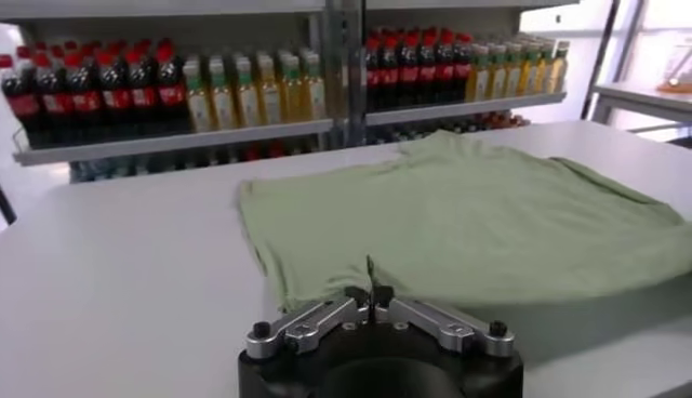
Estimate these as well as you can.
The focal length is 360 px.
> What depth does the camera see the green shirt at (476, 216) at? Roughly is fine. Not visible? Then just say 'null'.
49 centimetres.
